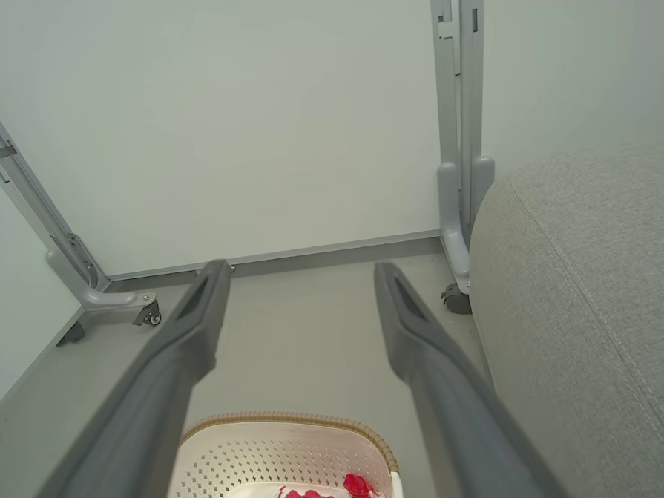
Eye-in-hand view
Pixel column 27, row 370 — depth in cm? Answer in JSON. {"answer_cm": 72}
Pixel column 633, row 201 further away than pixel column 301, row 211? Answer in JSON. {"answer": false}
I'd like the distance from the camera to pixel column 23, row 306. (Unit: cm) Answer in JSON. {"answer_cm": 73}
camera to pixel column 200, row 104 distance pls
(Unit: cm) Answer in JSON. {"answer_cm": 71}
Estimate the real-world distance between pixel column 200, row 104 and pixel column 23, row 306. (Unit: cm) Answer in JSON. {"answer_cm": 60}
Need the farther of pixel column 173, row 113 and pixel column 633, row 459 from the camera. Answer in JSON. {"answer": "pixel column 173, row 113"}
